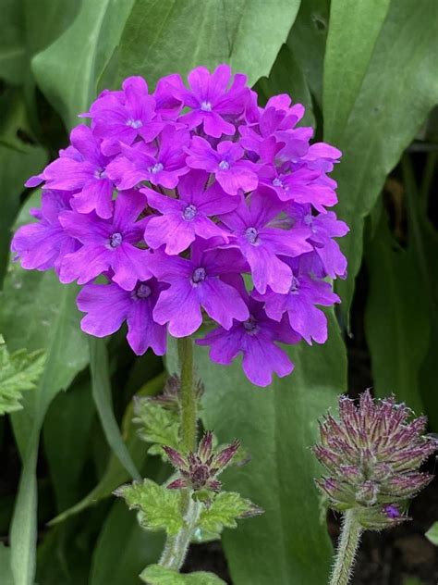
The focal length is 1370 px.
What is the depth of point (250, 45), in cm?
31.3
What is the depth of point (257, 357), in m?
0.267
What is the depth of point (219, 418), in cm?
33.8
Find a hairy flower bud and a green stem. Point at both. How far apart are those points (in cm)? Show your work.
Hairy flower bud: pixel (372, 458), depth ≈ 25.6 cm
Green stem: pixel (188, 444), depth ≈ 28.5 cm
Offset across the image ≈ 3.5 cm
Depth offset = 28.5 − 25.6 = 2.9 cm
Total distance = √(offset across the image² + depth offset²) = √(3.5² + 2.9²) = 4.5 cm
